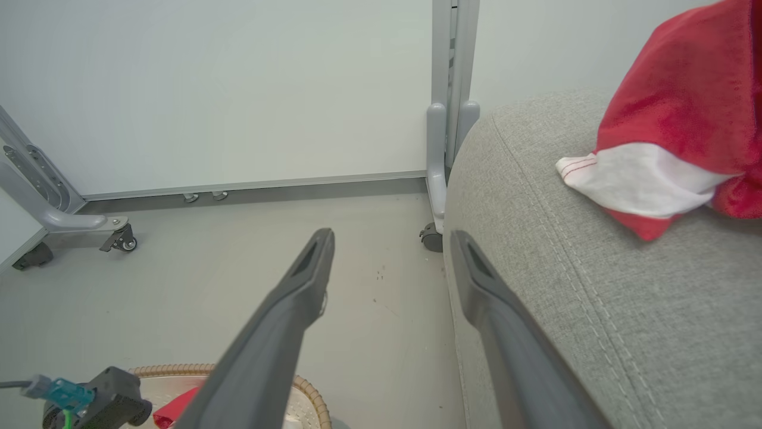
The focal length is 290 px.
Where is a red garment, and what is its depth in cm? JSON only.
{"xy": [684, 101], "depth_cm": 13.7}
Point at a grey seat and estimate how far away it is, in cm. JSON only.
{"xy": [595, 298], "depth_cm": 15.0}
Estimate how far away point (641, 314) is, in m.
0.13
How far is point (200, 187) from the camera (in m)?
0.75
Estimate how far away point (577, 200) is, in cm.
19.2
